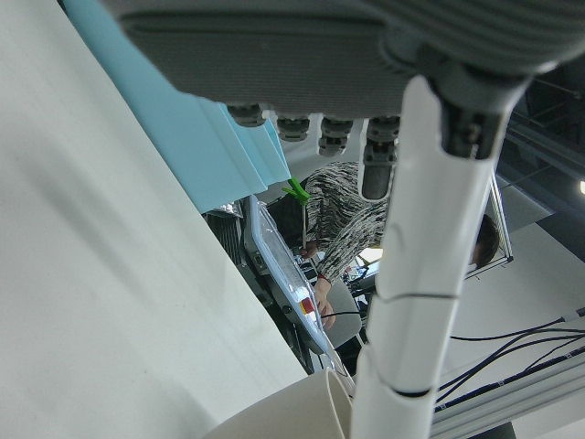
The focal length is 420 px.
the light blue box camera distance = 0.491 meters
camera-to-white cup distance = 0.239 meters
